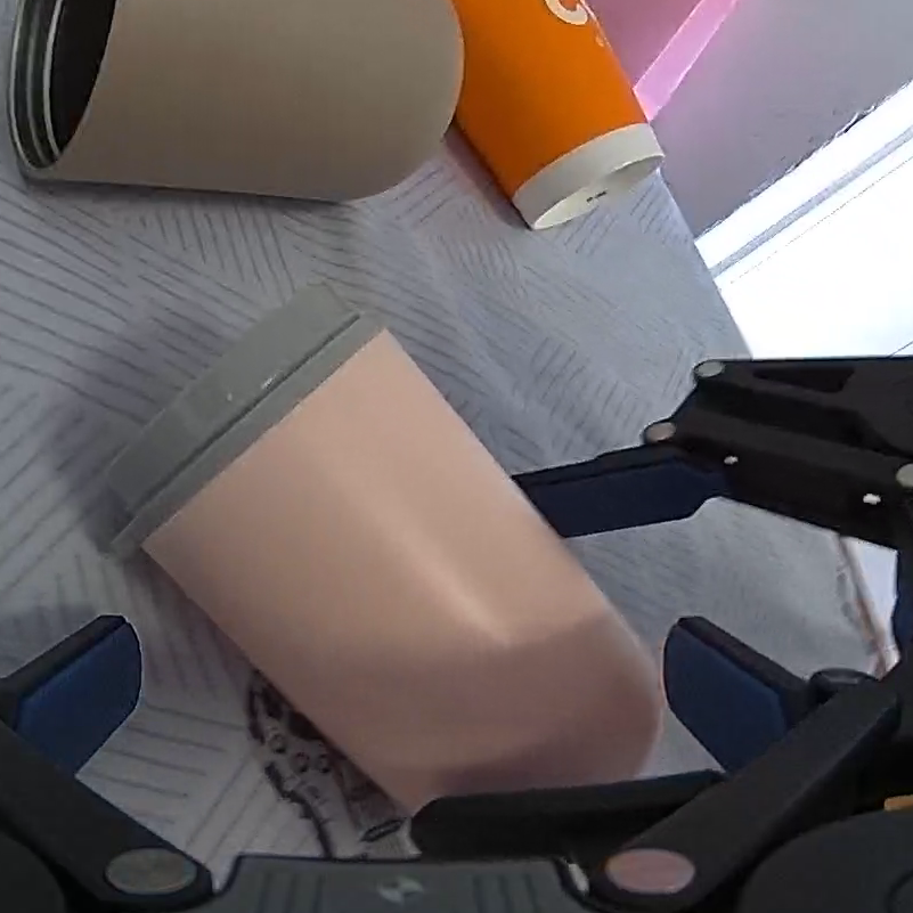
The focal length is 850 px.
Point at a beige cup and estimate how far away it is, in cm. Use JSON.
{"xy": [311, 491], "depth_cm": 13.5}
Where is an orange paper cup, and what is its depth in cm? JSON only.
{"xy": [552, 116], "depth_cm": 27.8}
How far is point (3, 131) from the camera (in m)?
0.188
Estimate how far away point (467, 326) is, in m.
0.261
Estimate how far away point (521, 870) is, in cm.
5.9
